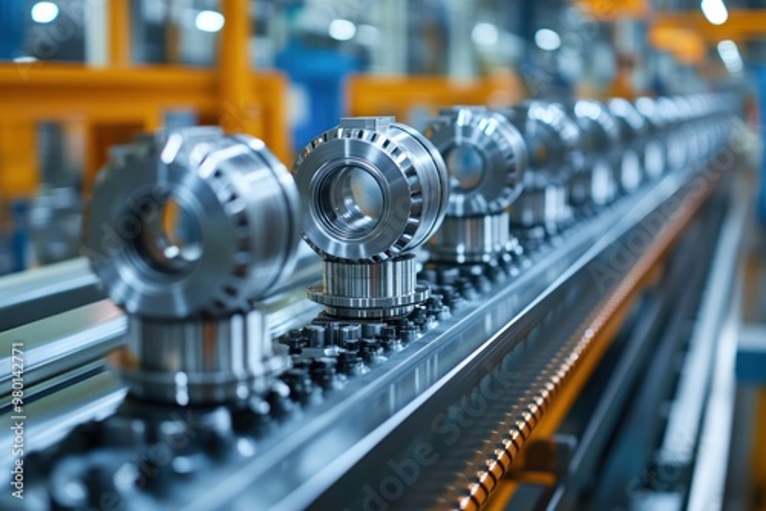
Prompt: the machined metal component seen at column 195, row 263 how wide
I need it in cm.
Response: 11.0cm.

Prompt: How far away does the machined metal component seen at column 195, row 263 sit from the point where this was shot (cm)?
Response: 85.5cm.

